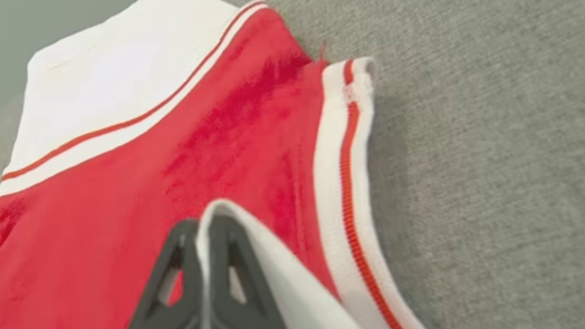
- distance camera point <529, 97>
(Unit: meters) Number only.
= 0.153
- How far apart, point to point, are point <437, 38> and point <334, 210>? (Unit: meters) Number only.
= 0.070
- Quick one: depth of point <437, 38>? (Unit: meters) Number only.
= 0.179
- So is point <381, 47> further from the camera than 0.1 metres, would you say? Answer yes or no.
= yes
- Tell me how far into the scene point <77, 64> sits, measured from the camera. (Unit: meters) Number only.
= 0.276
- Which sits closer to the camera, point <334, 210> or point <132, 225>, in this frame?
= point <334, 210>
- Depth of point <470, 37> from the viewer? (Unit: meters) Number only.
= 0.173
